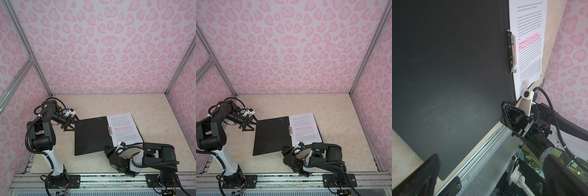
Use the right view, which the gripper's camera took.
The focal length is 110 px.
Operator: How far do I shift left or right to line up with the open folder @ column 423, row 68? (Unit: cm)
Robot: Left: 9.2 centimetres.
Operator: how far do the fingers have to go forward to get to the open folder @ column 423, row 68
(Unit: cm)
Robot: About 9.3 centimetres.
